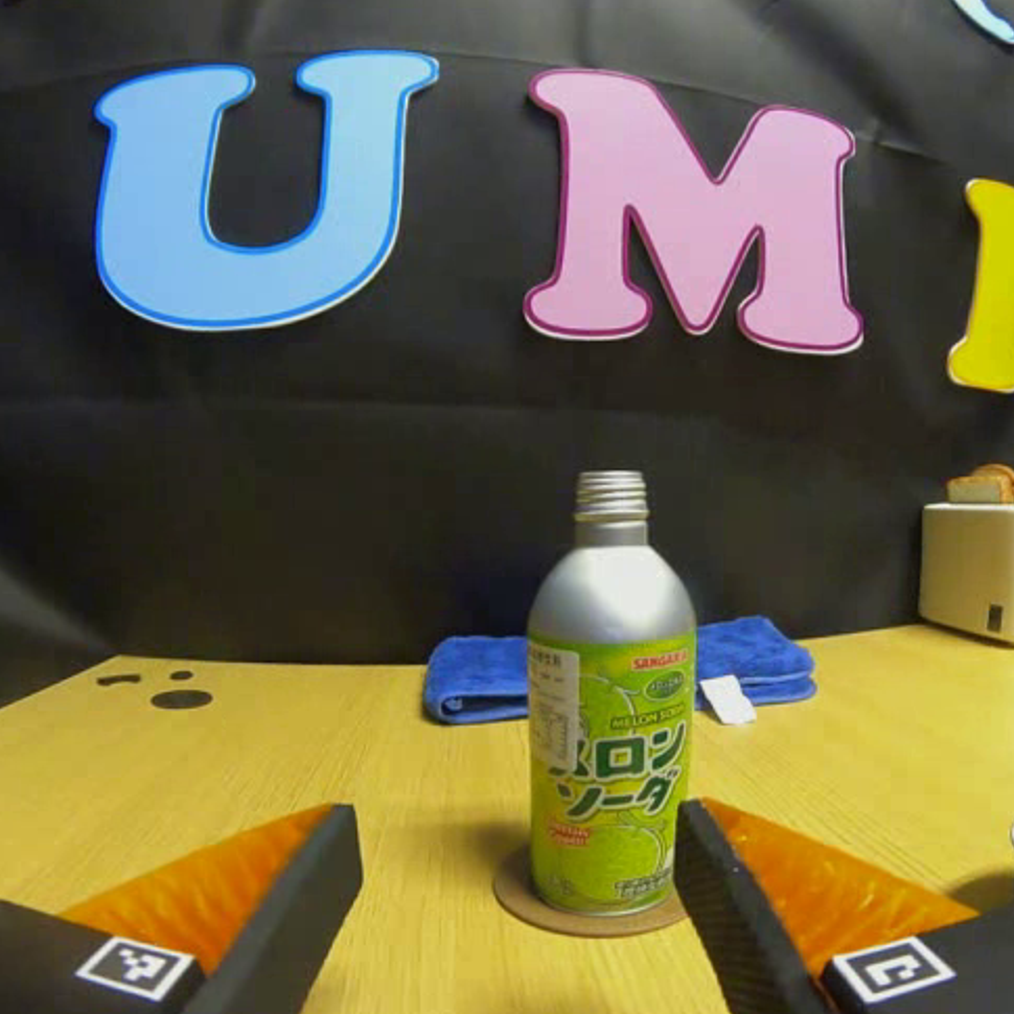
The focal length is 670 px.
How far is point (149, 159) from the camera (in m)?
0.468
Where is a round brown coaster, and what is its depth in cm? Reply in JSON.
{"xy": [517, 893], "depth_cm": 25.1}
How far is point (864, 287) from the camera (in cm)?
60.0
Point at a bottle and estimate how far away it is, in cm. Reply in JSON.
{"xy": [611, 632], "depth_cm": 21.9}
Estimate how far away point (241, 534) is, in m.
0.576
